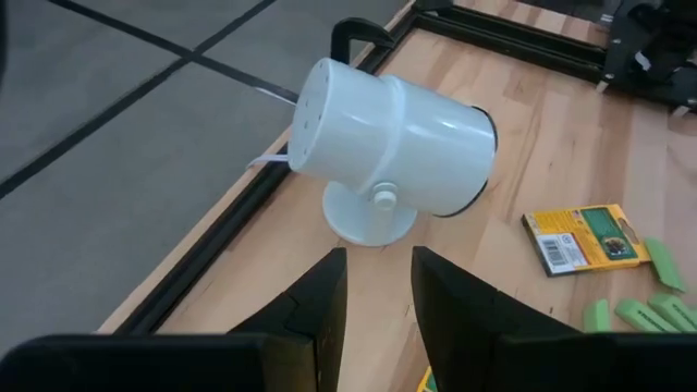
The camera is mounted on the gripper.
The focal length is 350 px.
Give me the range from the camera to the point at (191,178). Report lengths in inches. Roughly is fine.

58 inches

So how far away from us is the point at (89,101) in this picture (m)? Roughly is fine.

1.72 metres

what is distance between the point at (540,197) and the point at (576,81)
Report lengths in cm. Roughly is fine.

26 centimetres

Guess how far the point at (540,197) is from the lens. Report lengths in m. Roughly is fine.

0.41 metres

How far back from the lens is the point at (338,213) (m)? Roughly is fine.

0.38 metres

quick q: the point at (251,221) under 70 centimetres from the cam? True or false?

true

